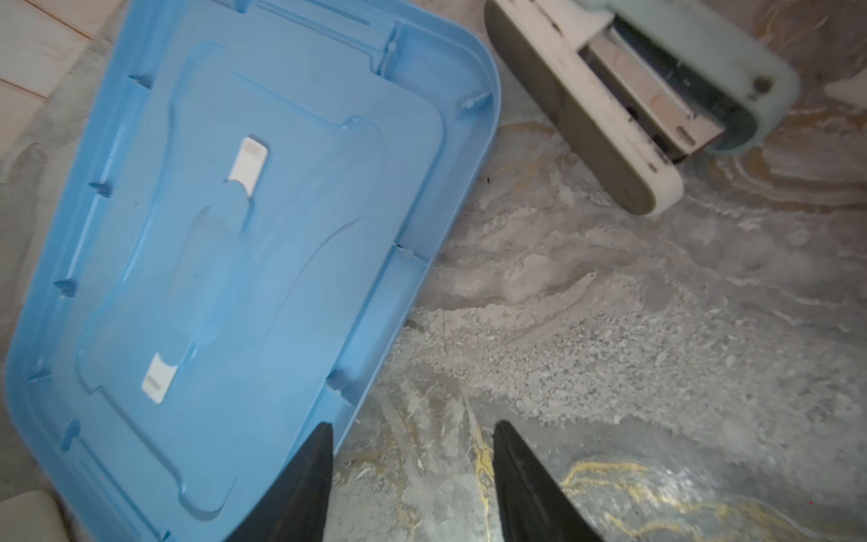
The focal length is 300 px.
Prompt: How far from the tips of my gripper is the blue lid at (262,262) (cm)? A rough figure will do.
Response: 13

